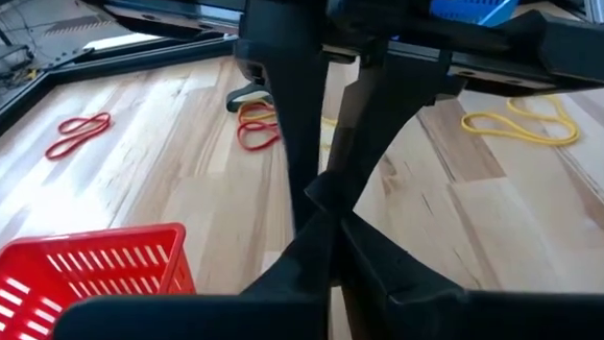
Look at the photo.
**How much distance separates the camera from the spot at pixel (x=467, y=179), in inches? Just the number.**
9.6

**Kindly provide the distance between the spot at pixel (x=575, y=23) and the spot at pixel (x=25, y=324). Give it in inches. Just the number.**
11.5

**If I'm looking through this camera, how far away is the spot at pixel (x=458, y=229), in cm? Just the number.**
21.5

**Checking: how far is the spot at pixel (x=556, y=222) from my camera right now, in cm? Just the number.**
20.6

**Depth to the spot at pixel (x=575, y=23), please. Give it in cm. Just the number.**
10.2

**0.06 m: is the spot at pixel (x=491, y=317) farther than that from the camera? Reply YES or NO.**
NO

